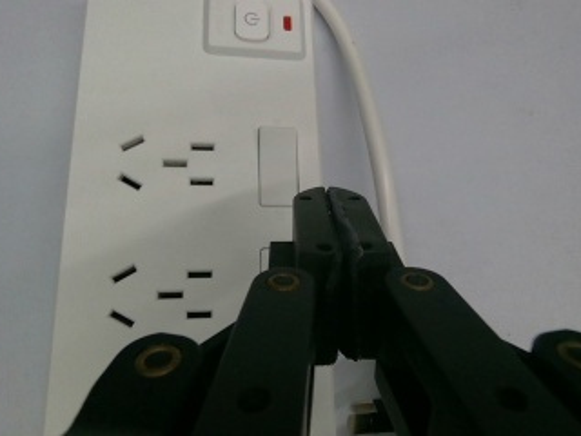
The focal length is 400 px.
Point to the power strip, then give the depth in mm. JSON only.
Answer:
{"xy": [178, 182], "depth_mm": 135}

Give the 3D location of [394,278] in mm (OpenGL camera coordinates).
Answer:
(20, -12, -76)

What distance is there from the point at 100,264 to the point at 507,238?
6.53 inches

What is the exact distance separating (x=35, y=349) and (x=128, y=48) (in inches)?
4.41

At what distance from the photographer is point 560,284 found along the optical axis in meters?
0.17

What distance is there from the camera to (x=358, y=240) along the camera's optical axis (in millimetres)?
83

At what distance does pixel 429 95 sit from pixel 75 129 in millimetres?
152

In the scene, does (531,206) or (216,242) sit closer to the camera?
(216,242)

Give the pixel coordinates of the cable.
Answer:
(369,137)

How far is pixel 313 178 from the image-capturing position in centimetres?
14.2

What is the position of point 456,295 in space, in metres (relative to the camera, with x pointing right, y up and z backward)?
(0.030, -0.014, -0.071)

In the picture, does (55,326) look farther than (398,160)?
No

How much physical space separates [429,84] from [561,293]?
0.11m

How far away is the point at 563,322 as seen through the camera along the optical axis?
0.17 meters

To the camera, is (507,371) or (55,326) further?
(55,326)

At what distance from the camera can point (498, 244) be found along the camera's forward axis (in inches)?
6.86

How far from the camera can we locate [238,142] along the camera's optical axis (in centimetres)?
14.1

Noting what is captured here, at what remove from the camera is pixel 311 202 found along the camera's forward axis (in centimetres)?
10.1

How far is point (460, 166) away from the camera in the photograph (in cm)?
18.1
